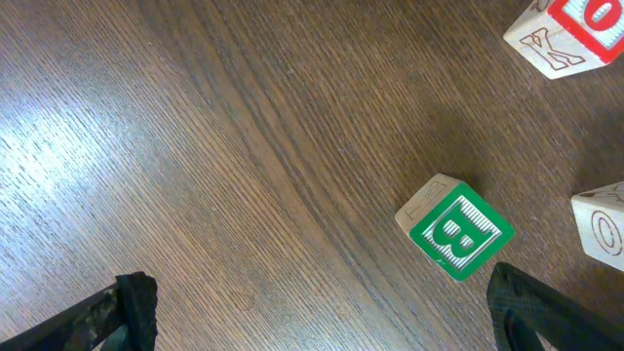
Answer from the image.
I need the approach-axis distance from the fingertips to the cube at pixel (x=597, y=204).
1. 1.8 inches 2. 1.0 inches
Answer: 1
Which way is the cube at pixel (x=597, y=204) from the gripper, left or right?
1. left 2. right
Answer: 2
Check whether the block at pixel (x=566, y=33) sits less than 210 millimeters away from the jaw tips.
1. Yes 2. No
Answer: 1
